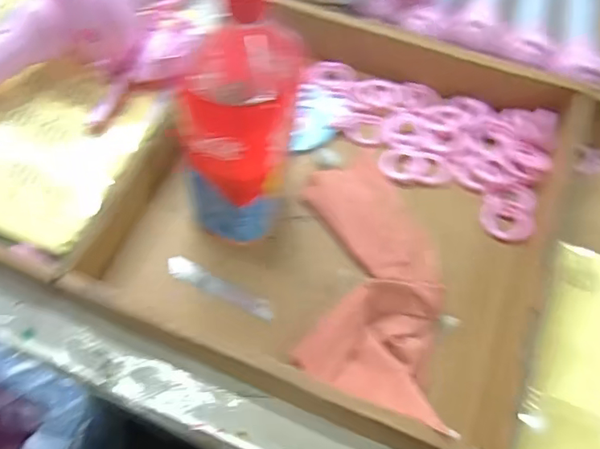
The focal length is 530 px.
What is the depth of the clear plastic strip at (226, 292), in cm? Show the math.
Opposite edges: (167, 261), (273, 315)
Actual size ≈ 10.3 cm
Size in the image = sqrt((273 - 167)^2 + (315 - 261)^2) = 119 px
Depth = focal length * actual size / size in the image = 530 * 10.3 / 119 = 45.9 cm
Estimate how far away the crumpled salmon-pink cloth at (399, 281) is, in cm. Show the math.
Opposite edges: (365, 153), (389, 409)
Actual size ≈ 21.5 cm
Size in the image = sqrt((389 - 365)^2 + (409 - 153)^2) = 257 px
Depth = focal length * actual size / size in the image = 530 * 21.5 / 257 = 44.3 cm
